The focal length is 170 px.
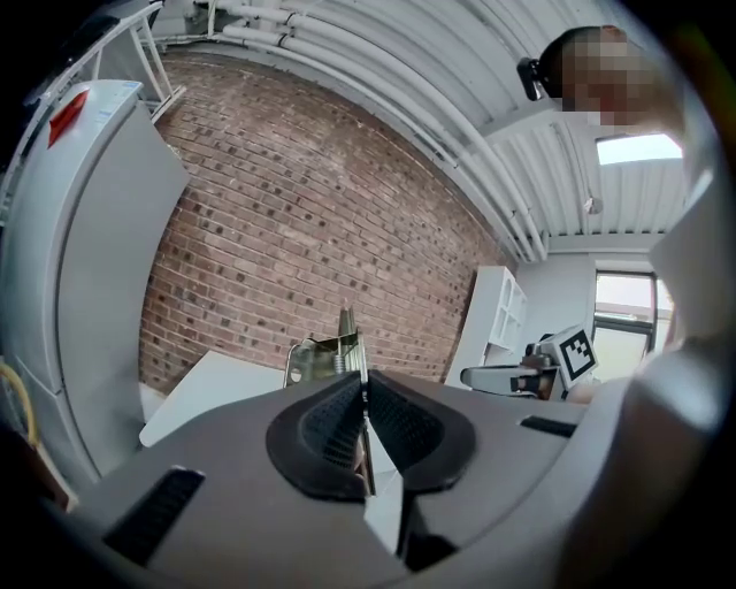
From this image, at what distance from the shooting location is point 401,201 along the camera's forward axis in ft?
3.605

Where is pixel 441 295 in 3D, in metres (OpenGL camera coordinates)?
(0.604, -0.031, -1.338)

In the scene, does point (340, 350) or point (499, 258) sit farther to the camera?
point (499, 258)

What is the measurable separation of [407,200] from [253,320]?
120.1 cm

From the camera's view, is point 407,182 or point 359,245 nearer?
point 359,245

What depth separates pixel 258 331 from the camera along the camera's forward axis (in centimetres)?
77.4

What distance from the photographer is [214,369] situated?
22.01 inches

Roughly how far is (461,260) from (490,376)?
1484 millimetres

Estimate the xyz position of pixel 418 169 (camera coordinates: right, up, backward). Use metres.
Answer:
(0.399, 0.938, -1.149)

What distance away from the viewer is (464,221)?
56.72 inches

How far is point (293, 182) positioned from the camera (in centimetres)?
78.5

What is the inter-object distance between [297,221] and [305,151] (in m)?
0.427

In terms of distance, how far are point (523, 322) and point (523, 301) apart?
26.7 cm

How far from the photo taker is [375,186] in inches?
39.30

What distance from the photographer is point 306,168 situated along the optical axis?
2.634 ft

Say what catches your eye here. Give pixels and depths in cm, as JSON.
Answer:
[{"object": "board", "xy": [350, 350], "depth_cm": 11.1}]

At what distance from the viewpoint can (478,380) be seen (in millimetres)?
200
